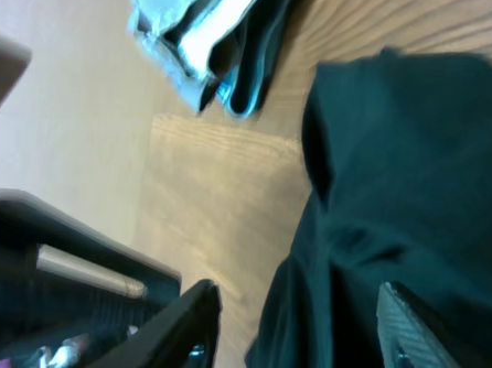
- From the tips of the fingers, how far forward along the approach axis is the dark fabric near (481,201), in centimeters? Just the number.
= 4.3
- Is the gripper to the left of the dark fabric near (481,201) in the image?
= yep
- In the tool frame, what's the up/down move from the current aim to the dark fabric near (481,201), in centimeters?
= up 0.5
